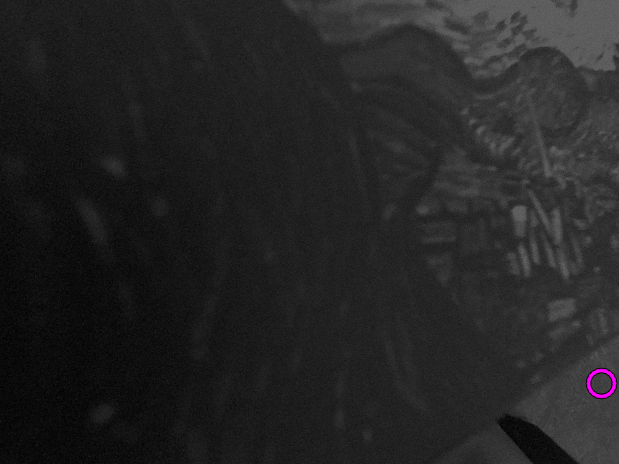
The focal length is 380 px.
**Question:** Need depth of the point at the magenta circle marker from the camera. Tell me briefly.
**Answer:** Approximately 23.3 cm.

